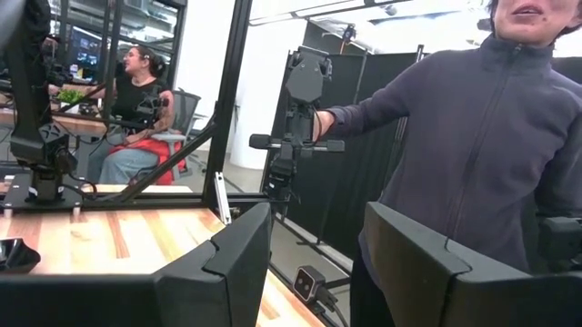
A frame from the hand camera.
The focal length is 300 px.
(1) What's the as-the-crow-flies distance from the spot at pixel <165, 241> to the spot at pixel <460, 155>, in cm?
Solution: 63.7 cm
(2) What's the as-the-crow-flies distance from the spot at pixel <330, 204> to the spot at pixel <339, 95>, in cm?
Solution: 90.2 cm
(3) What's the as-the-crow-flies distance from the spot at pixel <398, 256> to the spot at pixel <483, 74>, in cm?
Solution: 67.2 cm
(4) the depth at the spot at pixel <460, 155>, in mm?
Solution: 606 mm
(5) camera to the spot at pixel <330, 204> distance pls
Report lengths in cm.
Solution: 244.9 cm
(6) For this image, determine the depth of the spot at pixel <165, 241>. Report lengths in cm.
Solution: 61.1 cm
